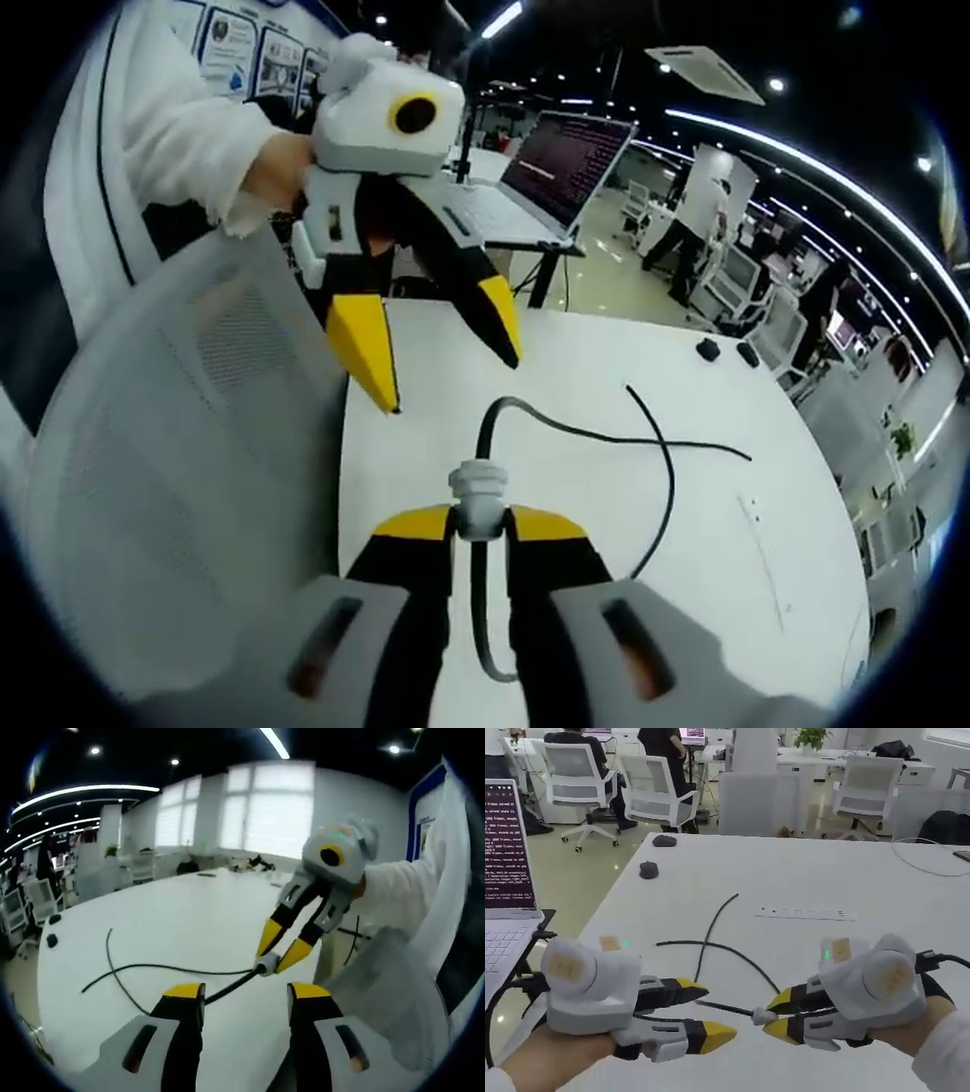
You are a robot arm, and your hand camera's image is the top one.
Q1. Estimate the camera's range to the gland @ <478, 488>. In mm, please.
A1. Estimated at 117 mm.

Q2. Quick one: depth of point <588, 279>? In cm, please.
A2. 278 cm or so.

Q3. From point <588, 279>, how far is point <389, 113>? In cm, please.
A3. About 293 cm apart.

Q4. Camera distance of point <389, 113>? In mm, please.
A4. Looks like 112 mm.

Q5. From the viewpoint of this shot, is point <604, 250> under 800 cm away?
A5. yes

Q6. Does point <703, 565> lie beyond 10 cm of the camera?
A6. yes

